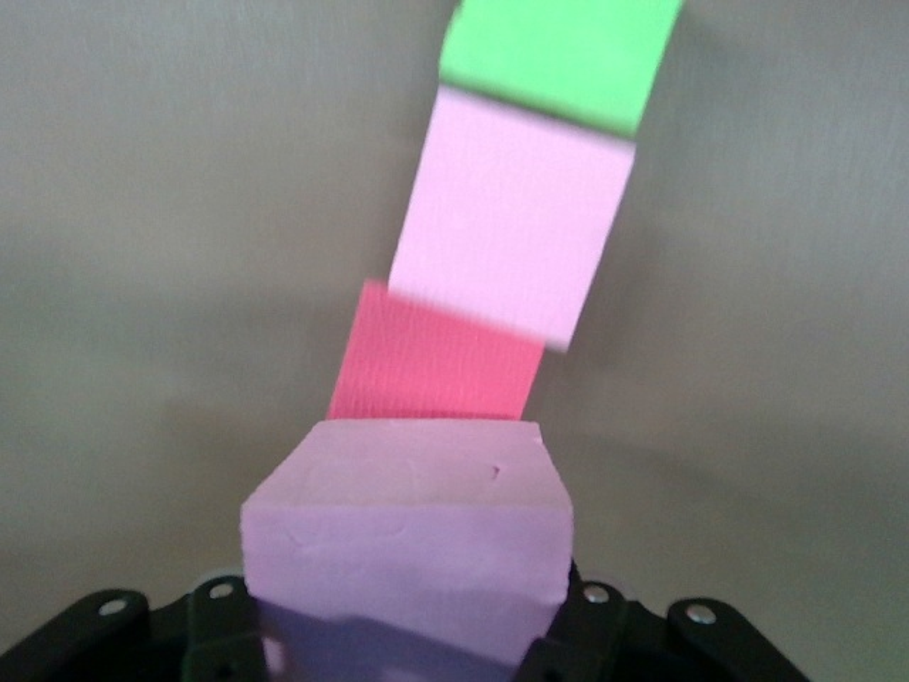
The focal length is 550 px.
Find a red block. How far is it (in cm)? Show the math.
Position in the image: (418, 361)
Edges: (347, 348), (526, 398)
Size in pixels = √((526 - 347)² + (398 - 348)²) = 186 px
Physical size ≈ 5.9 cm
Depth = focal length · physical size / size in pixels = 550 · 5.9 / 186 = 17.4 cm
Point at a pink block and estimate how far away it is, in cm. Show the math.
Position in the image: (519, 188)
Edges: (476, 316), (539, 116)
Size in pixels = √((539 - 476)² + (316 - 116)²) = 210 px
Physical size ≈ 6.1 cm
Depth = focal length · physical size / size in pixels = 550 · 6.1 / 210 = 16.0 cm
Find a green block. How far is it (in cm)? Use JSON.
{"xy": [575, 60], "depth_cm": 15.2}
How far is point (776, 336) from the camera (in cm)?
22.2
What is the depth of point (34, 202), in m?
0.240
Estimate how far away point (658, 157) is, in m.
0.211
